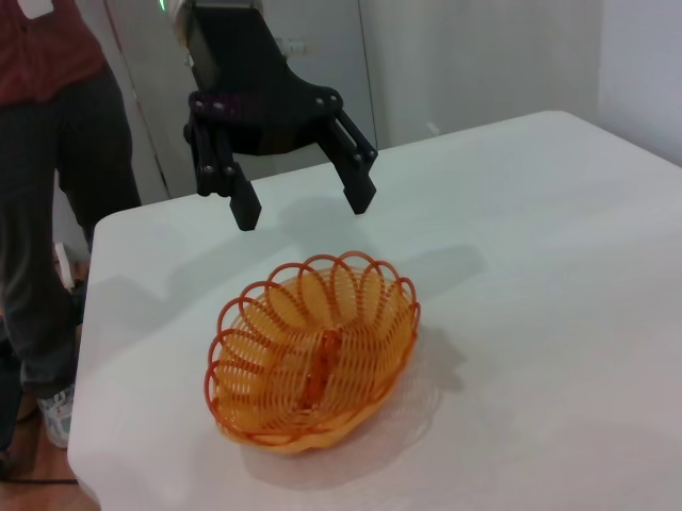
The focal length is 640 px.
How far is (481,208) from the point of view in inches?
25.37

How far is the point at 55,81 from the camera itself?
1.16 m

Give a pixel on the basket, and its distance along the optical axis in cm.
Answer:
(362, 394), 41.5 cm

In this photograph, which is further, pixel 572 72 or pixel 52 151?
pixel 52 151

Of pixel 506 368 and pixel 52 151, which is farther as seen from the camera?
pixel 52 151

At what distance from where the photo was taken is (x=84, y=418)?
44.6cm

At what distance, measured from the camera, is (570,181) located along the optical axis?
672 mm

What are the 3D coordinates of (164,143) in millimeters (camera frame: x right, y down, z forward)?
(-510, -317, 1800)

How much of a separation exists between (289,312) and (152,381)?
0.362 ft

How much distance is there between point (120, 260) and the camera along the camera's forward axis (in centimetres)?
63.1

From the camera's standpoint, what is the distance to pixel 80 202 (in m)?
1.36

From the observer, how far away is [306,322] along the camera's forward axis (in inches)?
18.85

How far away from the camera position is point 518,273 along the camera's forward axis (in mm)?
541

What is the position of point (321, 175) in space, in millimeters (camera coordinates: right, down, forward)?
(-32, -96, 754)

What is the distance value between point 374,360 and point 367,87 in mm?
1681

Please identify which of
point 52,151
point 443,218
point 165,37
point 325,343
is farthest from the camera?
point 165,37

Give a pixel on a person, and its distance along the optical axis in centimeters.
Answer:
[43,160], 119.1 centimeters

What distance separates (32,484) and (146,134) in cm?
92.1

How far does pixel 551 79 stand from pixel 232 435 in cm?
77.7
